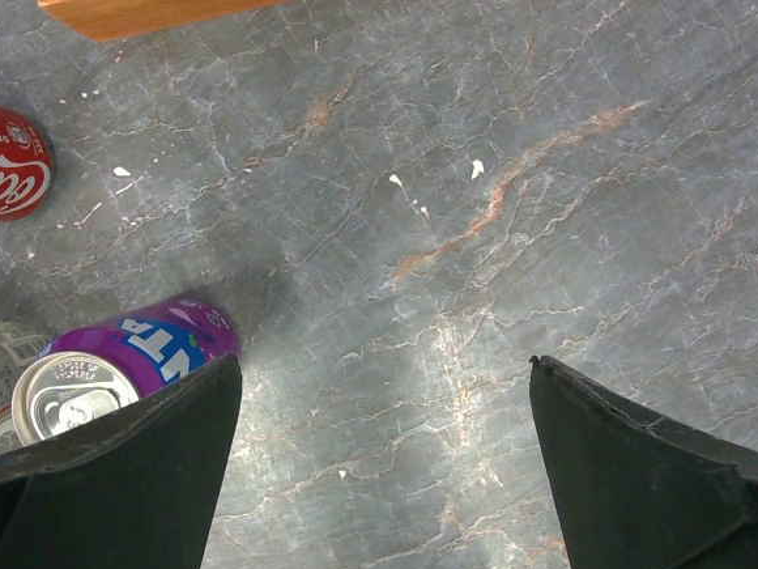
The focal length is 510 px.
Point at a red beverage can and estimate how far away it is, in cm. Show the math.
Pixel: (11, 153)
Endpoints: (11, 111), (11, 220)
Apparent size = 220 − 111 = 109 px
True size ≈ 5.8 cm
Depth = focal length × true size / apparent size = 510 × 5.8 / 109 = 27.1 cm
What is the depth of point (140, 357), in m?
0.209
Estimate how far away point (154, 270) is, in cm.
30.7
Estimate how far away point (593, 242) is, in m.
0.300
